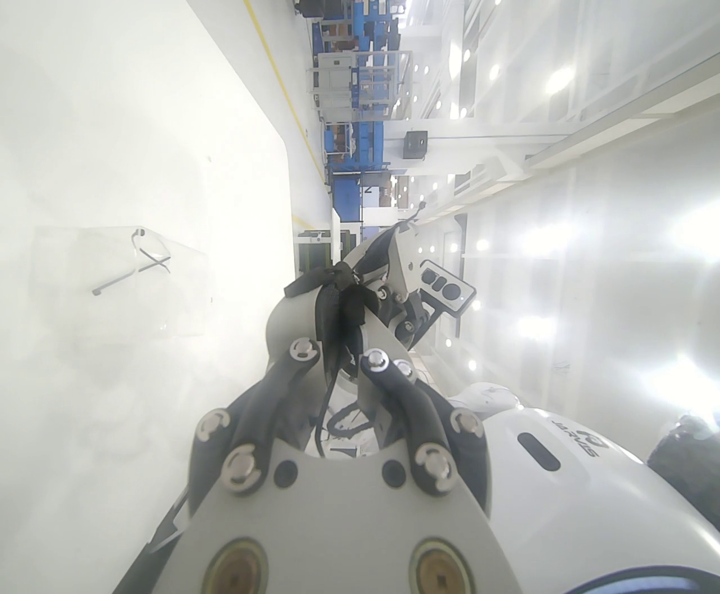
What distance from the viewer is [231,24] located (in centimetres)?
169.2

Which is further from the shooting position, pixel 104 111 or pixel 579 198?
pixel 579 198

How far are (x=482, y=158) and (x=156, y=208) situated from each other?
19.111 feet

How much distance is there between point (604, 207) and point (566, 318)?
1649mm

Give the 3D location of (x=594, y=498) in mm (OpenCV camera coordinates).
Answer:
(297, 243, 301)

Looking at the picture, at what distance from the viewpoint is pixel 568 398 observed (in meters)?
3.948

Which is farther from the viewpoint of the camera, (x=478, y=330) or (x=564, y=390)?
(x=478, y=330)

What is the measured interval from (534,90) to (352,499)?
231.01 inches

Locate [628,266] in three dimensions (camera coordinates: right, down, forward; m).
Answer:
(3.639, -0.370, 3.245)

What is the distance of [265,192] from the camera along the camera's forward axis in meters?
0.583

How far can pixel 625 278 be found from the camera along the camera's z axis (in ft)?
10.731

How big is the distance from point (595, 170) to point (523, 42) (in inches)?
91.65

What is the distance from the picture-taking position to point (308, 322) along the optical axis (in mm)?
110

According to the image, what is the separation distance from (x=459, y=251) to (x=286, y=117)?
479.6cm

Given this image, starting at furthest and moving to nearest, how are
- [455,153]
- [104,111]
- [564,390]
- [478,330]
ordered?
[478,330] → [455,153] → [564,390] → [104,111]

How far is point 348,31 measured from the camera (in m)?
4.086

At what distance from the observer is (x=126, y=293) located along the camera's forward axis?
235 mm

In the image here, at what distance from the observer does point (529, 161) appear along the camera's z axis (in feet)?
13.946

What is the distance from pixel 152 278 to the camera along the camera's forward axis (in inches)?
10.42

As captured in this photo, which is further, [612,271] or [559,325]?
[559,325]

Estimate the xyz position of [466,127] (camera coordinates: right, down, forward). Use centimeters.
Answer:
(217.3, -304.2, 456.1)

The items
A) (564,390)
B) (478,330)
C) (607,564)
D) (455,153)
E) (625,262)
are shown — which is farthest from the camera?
(478,330)

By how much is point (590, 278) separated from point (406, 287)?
493.8 centimetres
